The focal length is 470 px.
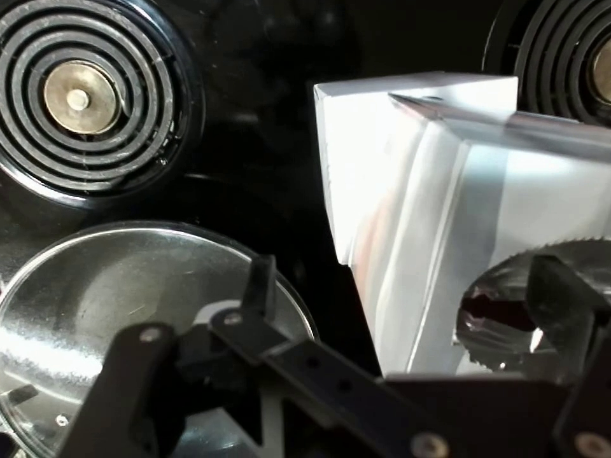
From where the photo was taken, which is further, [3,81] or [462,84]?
[3,81]

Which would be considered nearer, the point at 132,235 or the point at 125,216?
the point at 132,235

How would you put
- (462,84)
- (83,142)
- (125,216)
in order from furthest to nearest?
(125,216) > (83,142) > (462,84)

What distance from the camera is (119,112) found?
386 millimetres

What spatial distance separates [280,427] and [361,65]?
34.5cm

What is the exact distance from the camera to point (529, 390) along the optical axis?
0.093m

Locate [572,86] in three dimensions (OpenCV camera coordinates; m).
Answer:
(0.226, -0.121, 0.391)

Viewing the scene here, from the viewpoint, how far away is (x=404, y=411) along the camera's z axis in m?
0.075

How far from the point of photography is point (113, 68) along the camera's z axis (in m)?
0.371

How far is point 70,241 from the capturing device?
0.344m

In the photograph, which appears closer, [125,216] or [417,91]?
[417,91]

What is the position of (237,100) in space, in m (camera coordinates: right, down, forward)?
(-0.057, -0.108, 0.394)

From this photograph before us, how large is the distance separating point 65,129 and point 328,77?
0.221 metres

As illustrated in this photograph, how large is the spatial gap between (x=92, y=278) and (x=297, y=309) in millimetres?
182

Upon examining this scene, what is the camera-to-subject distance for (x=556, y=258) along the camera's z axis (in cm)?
15.2

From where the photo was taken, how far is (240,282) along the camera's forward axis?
0.416 metres

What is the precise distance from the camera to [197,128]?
397mm

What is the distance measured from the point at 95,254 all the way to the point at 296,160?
18.2 cm

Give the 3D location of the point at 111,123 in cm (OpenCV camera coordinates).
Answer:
(-16.0, -8.7, 38.8)

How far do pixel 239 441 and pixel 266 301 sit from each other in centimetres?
38.2

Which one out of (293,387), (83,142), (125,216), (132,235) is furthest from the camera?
(125,216)

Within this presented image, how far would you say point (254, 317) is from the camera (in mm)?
118

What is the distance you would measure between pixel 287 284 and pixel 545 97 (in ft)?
0.888
